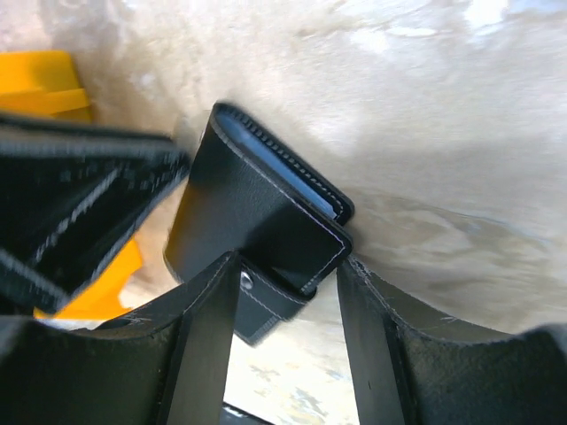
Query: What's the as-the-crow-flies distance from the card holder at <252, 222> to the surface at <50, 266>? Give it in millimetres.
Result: 76
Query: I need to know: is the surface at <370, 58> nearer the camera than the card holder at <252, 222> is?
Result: yep
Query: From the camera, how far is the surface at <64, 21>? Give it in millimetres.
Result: 190
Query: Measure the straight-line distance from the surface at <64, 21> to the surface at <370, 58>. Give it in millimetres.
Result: 179
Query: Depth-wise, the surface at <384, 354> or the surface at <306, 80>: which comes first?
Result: surface at <384, 354>
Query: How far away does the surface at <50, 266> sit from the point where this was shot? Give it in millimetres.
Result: 124
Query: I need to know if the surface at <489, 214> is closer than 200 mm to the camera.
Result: yep
